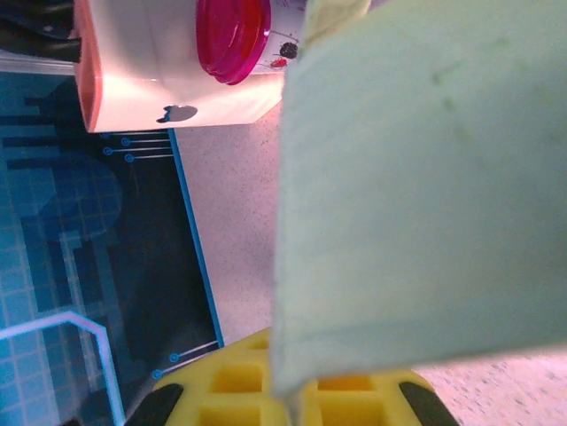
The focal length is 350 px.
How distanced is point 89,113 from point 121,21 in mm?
108

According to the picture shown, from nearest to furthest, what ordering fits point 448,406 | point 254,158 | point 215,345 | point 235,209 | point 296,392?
point 296,392 < point 448,406 < point 254,158 < point 235,209 < point 215,345

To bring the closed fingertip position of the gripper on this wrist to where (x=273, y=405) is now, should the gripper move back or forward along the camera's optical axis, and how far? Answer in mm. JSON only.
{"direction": "back", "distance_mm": 36}

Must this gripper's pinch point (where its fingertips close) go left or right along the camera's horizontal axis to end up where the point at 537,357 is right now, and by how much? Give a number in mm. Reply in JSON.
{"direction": "right", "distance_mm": 168}

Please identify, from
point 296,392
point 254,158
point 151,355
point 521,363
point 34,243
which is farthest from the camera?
point 151,355

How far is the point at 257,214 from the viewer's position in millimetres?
506

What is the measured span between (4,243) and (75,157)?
0.201m

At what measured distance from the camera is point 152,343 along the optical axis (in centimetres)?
69.4

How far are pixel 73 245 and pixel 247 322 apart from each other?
1.202 feet

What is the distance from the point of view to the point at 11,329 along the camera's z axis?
581 millimetres

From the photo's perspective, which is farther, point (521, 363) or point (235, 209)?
point (235, 209)

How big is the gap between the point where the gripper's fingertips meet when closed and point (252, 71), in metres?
0.281

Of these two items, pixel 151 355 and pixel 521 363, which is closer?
pixel 521 363

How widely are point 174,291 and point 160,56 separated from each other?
539 millimetres

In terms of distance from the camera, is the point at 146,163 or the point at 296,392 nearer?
the point at 296,392

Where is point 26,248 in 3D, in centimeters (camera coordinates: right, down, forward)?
(-46.3, 5.8, 61.5)

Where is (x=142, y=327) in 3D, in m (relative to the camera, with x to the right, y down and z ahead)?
(-0.285, 0.222, 0.690)

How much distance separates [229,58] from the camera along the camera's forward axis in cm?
28.7

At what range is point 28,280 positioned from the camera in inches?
23.90

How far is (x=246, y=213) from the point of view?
532 millimetres

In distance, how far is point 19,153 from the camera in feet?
2.099

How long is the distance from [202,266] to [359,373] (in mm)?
732

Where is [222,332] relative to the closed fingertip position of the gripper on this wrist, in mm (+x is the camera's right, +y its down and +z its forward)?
(-126, 198, 604)

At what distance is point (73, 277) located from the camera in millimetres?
644

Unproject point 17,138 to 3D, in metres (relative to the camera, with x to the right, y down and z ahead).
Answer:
(-0.501, -0.147, 0.642)

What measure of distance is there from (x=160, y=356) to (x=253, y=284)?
0.996 ft

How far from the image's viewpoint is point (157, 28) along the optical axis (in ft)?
1.026
